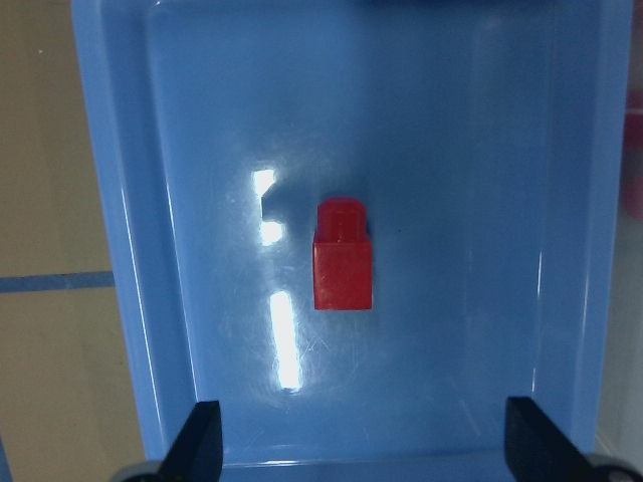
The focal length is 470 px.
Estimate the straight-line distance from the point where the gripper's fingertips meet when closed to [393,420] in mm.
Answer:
149

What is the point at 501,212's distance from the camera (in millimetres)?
263

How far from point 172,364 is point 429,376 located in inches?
6.11

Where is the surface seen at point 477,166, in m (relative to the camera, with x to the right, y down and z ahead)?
(0.084, -0.042, 0.256)

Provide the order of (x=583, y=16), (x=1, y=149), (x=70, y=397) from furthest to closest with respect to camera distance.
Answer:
(x=70, y=397) > (x=1, y=149) > (x=583, y=16)

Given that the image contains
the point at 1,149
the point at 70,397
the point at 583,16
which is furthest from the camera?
the point at 70,397

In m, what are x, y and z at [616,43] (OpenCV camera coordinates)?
(0.138, -0.094, 0.219)

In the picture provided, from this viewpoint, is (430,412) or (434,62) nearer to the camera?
(434,62)

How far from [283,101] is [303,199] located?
53mm

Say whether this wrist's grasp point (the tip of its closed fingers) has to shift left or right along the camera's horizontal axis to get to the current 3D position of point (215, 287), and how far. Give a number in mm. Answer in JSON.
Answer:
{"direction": "left", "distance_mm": 76}

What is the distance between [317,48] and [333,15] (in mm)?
18

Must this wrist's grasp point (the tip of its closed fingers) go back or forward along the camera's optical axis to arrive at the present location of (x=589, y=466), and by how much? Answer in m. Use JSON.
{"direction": "back", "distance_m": 0.051}

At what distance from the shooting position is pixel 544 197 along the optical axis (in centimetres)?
26.0

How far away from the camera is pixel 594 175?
23.9cm

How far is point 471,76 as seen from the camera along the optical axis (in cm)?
24.4

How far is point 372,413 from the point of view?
0.964 feet

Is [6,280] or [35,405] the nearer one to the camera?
[6,280]

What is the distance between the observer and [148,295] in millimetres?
253

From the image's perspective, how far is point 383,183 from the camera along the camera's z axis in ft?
0.848

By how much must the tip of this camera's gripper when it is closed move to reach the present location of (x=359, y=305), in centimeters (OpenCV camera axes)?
(0.6, -2.5, 8.4)

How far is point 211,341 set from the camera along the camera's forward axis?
28.1 centimetres

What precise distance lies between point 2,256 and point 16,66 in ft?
0.348

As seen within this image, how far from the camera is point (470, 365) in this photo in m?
0.286

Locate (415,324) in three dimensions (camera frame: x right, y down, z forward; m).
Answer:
(0.055, 0.049, 0.280)

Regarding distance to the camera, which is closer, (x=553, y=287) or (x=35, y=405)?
(x=553, y=287)

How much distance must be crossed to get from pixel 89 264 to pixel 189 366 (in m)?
0.084

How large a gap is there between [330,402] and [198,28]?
0.227 meters
